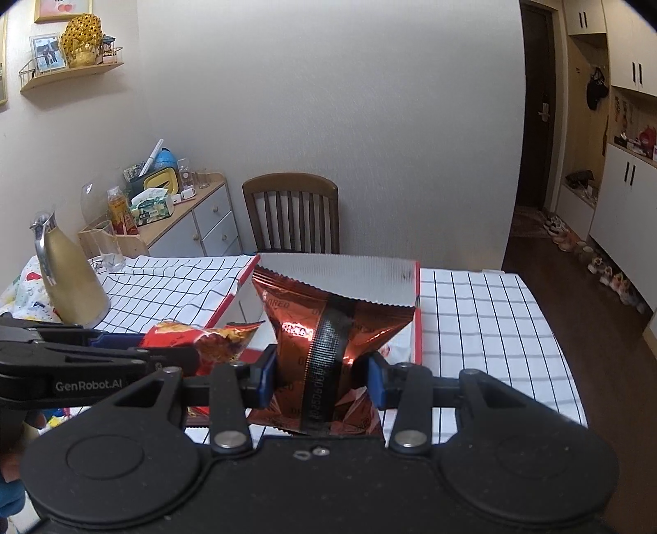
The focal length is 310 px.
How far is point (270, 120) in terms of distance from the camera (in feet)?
3.53

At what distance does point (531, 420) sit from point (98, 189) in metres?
1.12

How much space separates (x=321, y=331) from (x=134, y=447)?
0.08 m

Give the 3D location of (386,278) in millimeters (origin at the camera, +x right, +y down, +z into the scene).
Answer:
(105, -3, 487)

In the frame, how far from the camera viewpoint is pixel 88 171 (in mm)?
821

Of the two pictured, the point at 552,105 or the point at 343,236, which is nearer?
the point at 343,236

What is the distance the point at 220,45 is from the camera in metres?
0.90

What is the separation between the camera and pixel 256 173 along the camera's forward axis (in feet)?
4.00

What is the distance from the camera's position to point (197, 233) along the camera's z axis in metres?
1.06

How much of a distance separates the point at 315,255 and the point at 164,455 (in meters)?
0.46

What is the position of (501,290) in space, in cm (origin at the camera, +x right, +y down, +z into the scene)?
(35.6, 2.0, 53.2)

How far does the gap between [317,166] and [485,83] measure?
0.75 meters

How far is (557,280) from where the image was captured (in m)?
1.61

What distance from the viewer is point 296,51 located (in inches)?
35.25

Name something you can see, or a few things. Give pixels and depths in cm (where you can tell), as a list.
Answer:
- copper-brown foil snack bag (328, 341): 11.1 cm
- gold jug (67, 279): 48.1 cm
- clear glass (108, 247)

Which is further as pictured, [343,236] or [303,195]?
[343,236]

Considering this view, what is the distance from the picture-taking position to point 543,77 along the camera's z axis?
168.6 centimetres

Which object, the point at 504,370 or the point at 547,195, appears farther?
the point at 547,195
